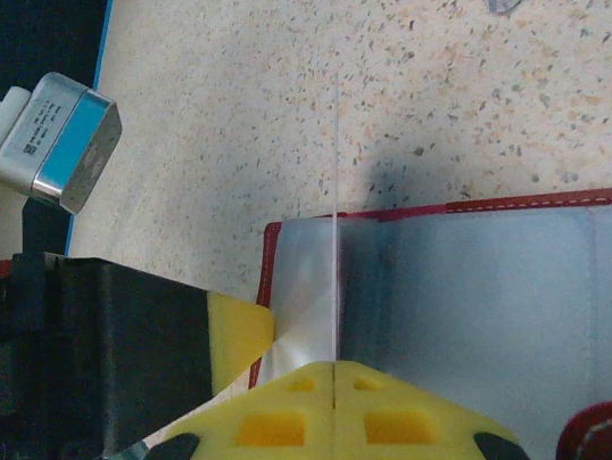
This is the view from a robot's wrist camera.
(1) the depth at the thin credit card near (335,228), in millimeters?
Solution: 148 millimeters
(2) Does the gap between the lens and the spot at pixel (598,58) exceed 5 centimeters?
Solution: Yes
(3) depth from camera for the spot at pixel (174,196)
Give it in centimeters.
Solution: 32 centimeters
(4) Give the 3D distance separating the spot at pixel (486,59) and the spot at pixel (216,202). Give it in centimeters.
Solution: 17 centimeters
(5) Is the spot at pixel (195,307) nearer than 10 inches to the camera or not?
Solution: Yes
